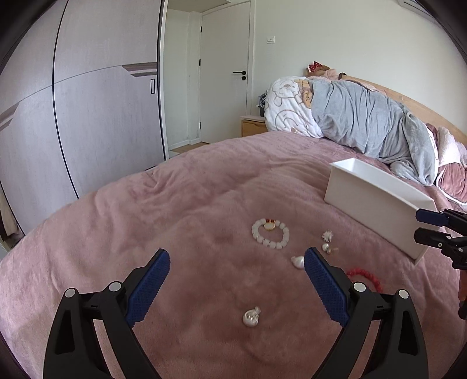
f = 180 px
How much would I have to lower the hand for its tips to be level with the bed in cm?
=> 10.0 centimetres.
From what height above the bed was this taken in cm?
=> 20.6 centimetres.
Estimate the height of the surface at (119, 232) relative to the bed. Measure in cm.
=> 0.0 centimetres.
